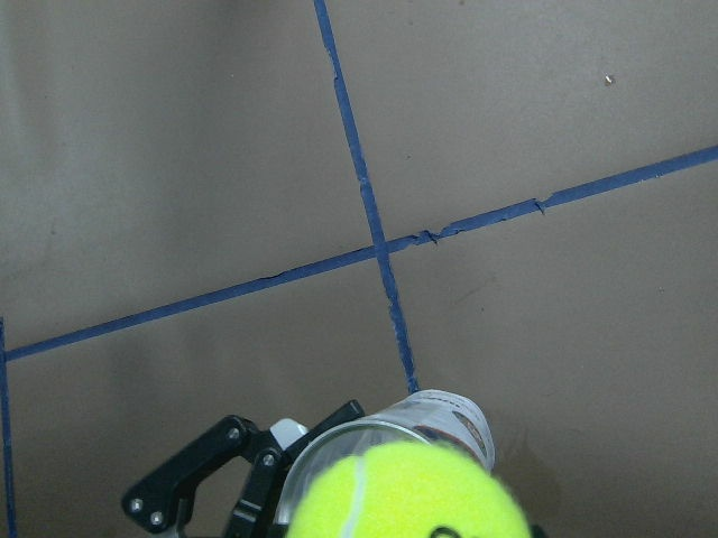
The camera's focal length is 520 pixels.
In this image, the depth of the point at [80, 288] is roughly 49.7 cm.
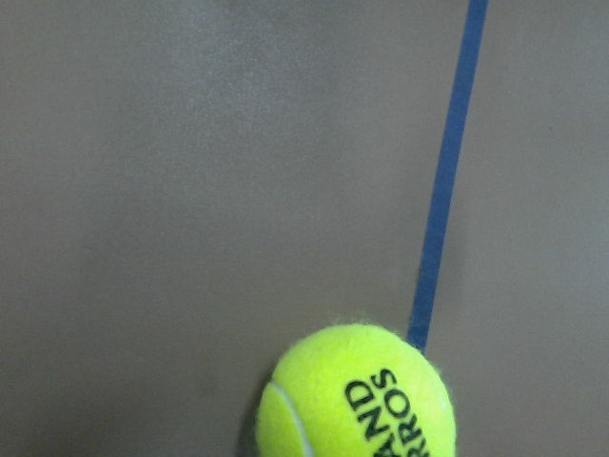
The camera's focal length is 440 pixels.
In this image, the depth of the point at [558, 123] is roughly 22.2 cm.
